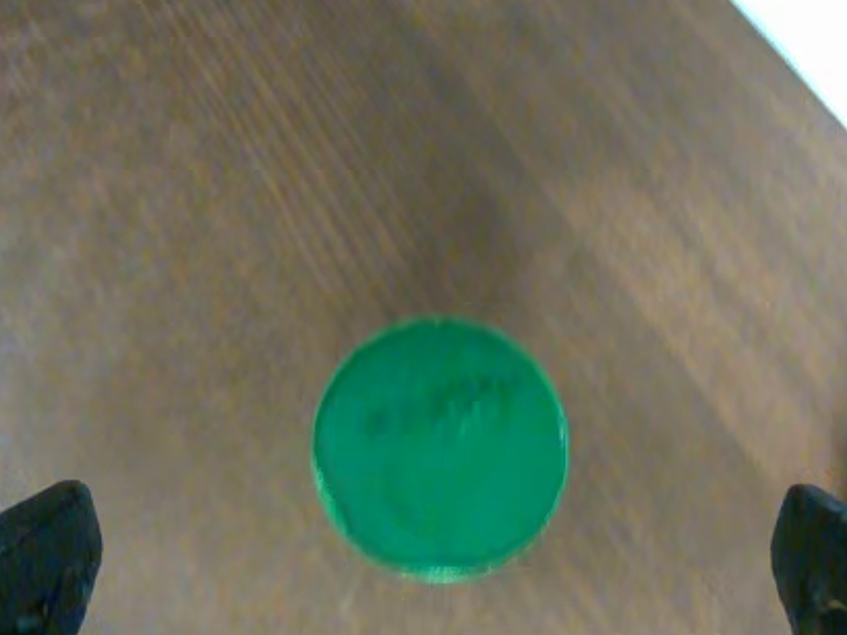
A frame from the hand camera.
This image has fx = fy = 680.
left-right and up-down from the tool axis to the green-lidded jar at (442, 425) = right 0.3 cm; down 3.5 cm
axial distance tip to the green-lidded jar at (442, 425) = 6.9 cm
